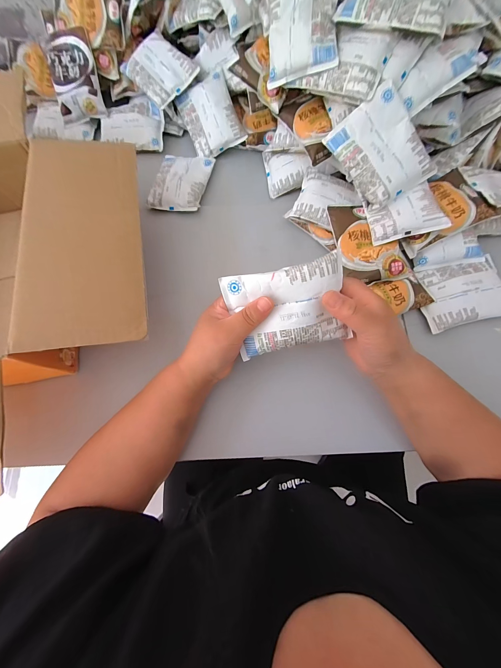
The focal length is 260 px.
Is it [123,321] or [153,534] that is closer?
[153,534]

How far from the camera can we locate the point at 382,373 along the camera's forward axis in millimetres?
283

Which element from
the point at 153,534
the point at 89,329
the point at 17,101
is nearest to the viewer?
the point at 153,534

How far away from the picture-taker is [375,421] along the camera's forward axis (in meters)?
0.336

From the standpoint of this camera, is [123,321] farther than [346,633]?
Yes

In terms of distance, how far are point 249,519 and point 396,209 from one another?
0.417m

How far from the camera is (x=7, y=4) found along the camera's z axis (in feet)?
1.564

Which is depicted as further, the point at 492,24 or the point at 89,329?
the point at 492,24

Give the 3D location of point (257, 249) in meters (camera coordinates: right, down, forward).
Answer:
(0.011, -0.144, 0.439)

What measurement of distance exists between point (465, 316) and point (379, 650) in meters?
0.368

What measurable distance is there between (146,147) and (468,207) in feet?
1.767

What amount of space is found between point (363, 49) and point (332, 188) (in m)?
0.151

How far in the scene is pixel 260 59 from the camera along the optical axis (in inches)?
15.02

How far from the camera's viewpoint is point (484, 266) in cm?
37.4

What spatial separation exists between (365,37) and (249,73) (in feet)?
0.532

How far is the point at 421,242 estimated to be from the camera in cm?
37.0

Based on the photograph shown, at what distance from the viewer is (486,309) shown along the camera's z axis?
0.359m

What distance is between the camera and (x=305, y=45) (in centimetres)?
32.9

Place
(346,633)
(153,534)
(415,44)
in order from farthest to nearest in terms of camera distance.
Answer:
1. (415,44)
2. (153,534)
3. (346,633)

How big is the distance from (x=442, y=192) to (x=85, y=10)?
0.646m

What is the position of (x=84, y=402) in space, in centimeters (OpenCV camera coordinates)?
(-23.4, 9.6, 36.4)

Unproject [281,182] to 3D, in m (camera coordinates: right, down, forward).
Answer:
(0.054, -0.259, 0.441)

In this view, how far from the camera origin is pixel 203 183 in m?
0.446
